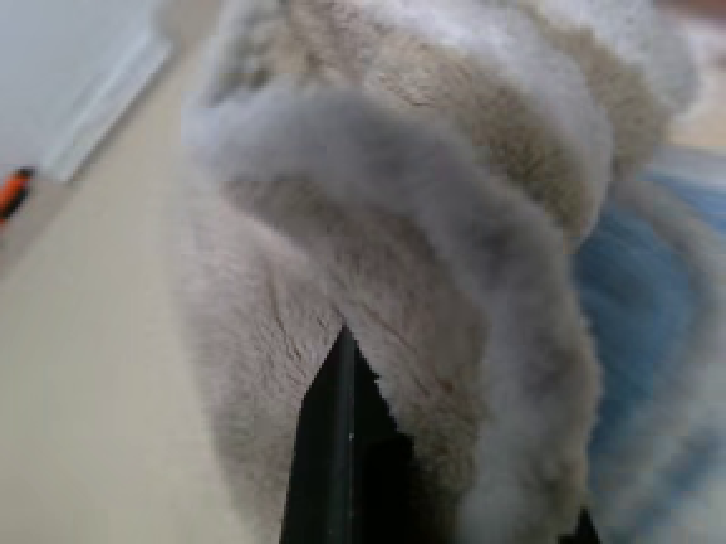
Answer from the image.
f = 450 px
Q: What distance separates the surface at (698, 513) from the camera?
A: about 8.5 cm
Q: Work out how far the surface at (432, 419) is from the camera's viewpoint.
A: about 6.6 cm
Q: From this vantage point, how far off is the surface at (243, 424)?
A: about 10.2 cm
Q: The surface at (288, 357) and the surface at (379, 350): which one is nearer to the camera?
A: the surface at (379, 350)
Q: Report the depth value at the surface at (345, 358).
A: about 6.7 cm
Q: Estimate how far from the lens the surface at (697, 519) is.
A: about 8.4 cm
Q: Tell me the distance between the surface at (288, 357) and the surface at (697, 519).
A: about 8.5 cm
